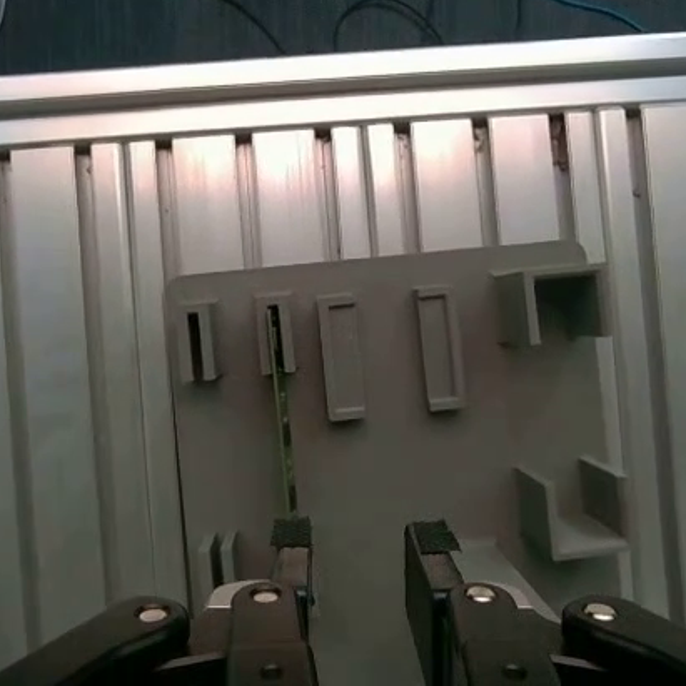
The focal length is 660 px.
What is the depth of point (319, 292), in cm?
31.8
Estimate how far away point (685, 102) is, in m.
0.337
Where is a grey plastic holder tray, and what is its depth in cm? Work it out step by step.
Position in the image: (444, 401)
Opposite edges: (183, 488), (604, 451)
Size in the image = √((604 - 183)² + (488 - 451)²) = 423 px
Physical size ≈ 20.5 cm
Depth = focal length · physical size / size in the image = 660 · 20.5 / 423 = 32.0 cm
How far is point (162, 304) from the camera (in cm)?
32.5
